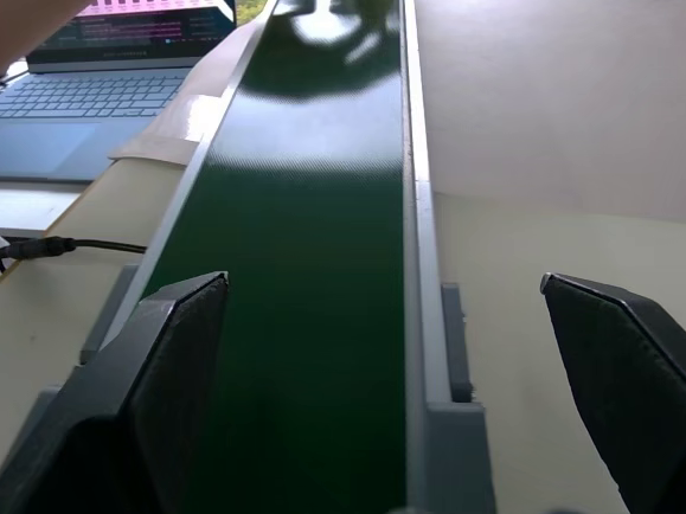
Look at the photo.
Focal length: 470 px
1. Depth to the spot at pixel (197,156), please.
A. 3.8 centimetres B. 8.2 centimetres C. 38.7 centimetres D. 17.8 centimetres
D
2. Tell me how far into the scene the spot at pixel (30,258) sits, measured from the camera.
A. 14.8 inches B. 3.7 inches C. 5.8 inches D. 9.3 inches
D
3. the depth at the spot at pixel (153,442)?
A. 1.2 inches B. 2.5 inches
B
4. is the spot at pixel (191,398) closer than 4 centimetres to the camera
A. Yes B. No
B
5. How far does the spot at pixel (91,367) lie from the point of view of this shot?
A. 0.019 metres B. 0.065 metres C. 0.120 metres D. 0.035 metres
B
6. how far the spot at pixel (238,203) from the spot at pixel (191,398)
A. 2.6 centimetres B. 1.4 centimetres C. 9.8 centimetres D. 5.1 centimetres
C
